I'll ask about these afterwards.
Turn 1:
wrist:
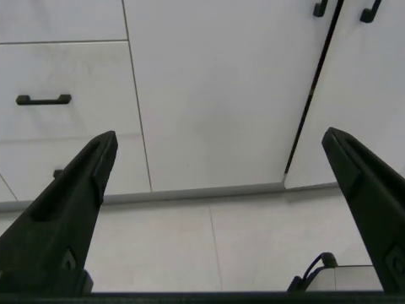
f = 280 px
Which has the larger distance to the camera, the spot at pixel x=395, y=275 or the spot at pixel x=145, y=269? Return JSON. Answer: {"answer": "spot at pixel x=145, y=269"}
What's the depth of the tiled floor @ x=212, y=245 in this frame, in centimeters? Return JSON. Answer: {"answer_cm": 79.1}
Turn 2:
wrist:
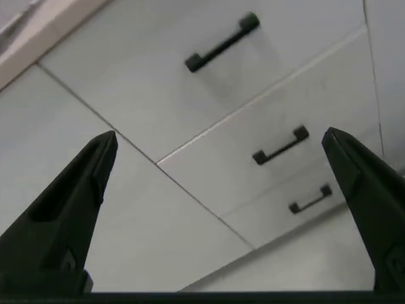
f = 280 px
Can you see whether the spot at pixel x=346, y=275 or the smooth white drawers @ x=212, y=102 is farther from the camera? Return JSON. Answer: {"answer": "spot at pixel x=346, y=275"}
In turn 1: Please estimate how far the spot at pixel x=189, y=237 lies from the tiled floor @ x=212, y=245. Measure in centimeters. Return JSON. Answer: {"answer_cm": 7.1}
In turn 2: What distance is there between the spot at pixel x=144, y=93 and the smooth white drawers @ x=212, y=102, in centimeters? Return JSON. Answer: {"answer_cm": 9.3}
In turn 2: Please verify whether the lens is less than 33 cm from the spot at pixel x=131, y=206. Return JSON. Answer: {"answer": false}
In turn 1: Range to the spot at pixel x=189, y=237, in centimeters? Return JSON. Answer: {"answer_cm": 80.6}
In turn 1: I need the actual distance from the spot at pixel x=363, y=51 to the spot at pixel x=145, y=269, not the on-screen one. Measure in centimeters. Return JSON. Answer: {"answer_cm": 73.1}
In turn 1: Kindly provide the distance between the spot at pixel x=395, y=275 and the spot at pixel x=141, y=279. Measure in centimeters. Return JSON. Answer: {"answer_cm": 73.0}
